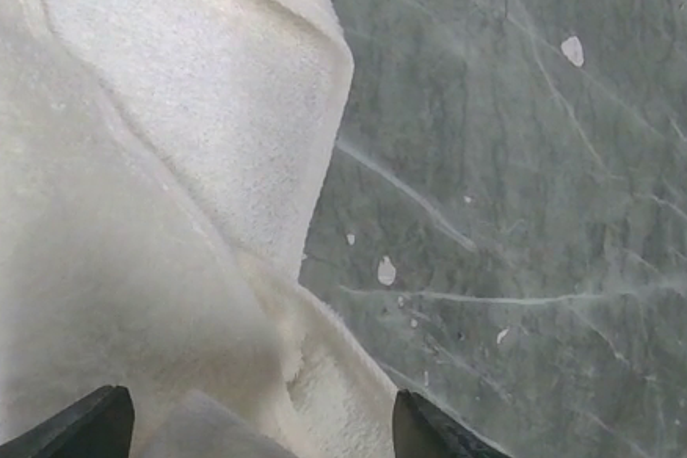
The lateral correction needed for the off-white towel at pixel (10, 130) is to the left.
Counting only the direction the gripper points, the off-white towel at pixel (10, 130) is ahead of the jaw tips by 4 cm.
